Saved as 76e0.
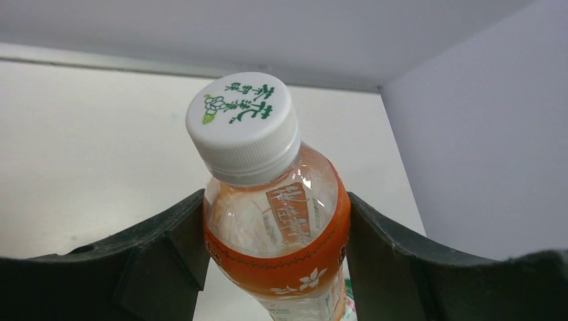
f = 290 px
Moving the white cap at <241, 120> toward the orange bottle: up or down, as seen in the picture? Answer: down
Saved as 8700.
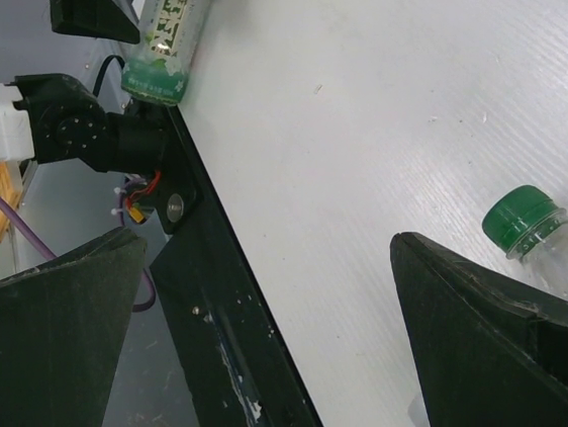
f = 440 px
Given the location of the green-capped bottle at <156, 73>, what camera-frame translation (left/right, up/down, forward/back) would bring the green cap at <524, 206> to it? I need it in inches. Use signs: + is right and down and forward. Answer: (-9.3, -4.9, +10.1)
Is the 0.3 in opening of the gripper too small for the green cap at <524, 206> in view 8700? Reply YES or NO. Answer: YES
